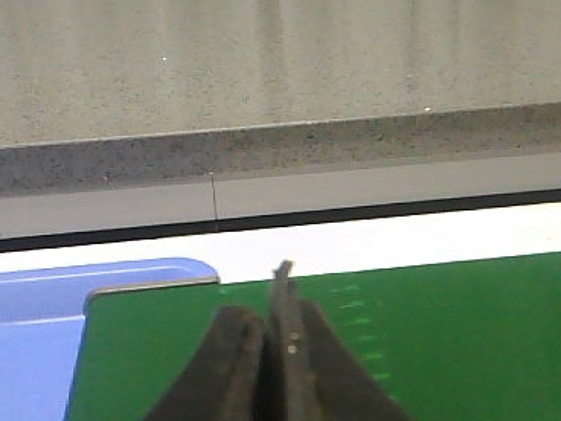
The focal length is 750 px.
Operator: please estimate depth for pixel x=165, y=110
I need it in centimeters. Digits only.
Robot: 61.8
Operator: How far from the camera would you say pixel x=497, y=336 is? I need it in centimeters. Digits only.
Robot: 39.0
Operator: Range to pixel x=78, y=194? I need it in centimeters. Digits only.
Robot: 59.7
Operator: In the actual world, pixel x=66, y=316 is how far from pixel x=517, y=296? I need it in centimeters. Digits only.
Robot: 29.7
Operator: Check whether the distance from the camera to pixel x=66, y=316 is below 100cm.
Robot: yes
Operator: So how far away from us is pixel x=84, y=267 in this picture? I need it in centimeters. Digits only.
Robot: 52.7
